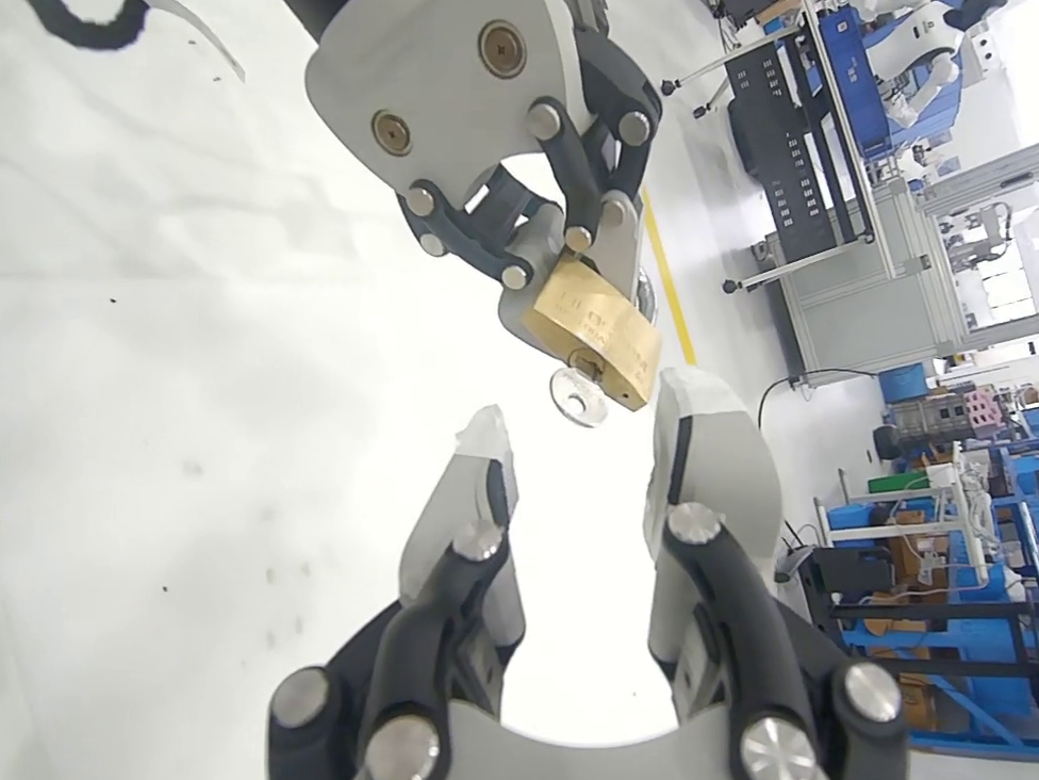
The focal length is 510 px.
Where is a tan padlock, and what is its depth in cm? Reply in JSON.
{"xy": [579, 315], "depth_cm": 14.5}
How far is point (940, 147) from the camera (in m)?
4.210
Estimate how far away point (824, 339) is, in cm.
310.3
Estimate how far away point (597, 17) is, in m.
0.127
